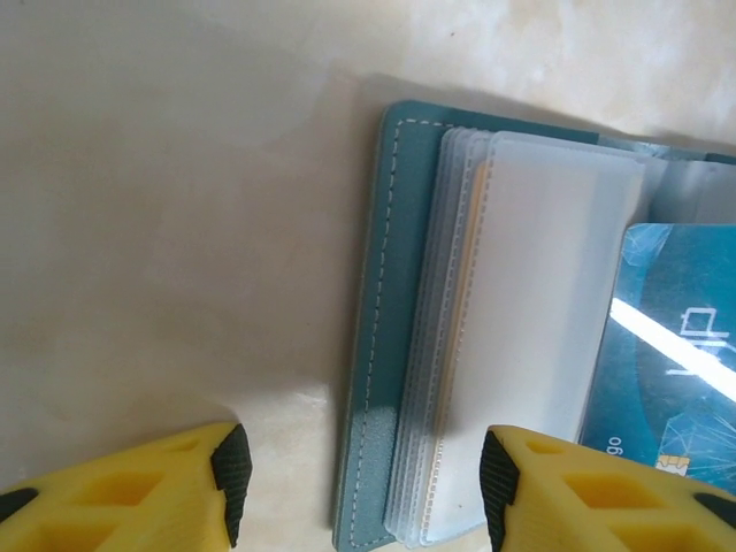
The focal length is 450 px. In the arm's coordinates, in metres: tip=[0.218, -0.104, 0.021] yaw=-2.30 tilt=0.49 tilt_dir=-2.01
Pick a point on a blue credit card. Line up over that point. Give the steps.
Blue credit card: pixel (677, 357)
Spot straight below the gripper: (355, 434)
Offset right in the image ≈ 0.087 m
Offset up in the image ≈ 0.006 m
Image right, in the arm's axes = (cos(yaw), sin(yaw)) = (cos(-2.30), sin(-2.30)) = (-0.666, -0.746)
Image up, in the arm's axes = (-sin(yaw), cos(yaw)) = (0.746, -0.666)
Move = offset right × image right + offset up × image up = 0.087 × (-0.666, -0.746) + 0.006 × (0.746, -0.666) = (-0.053, -0.069) m
Target = tip + move = (0.218, -0.104) + (-0.053, -0.069) = (0.165, -0.173) m
Length of the move = √((-0.053)² + (-0.069)²) = 0.087 m
Already lined up (within 0.02 m)? 0.087 ≥ 0.02, so no
